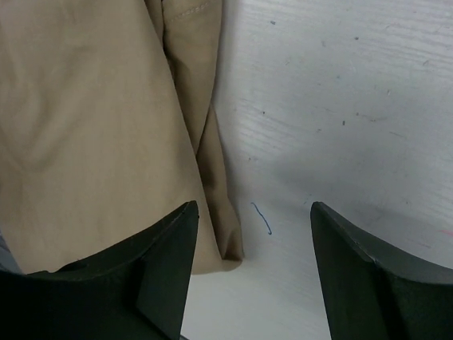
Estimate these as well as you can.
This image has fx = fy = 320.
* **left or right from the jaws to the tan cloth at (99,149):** Left
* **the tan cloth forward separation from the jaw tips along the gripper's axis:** 7.4 centimeters
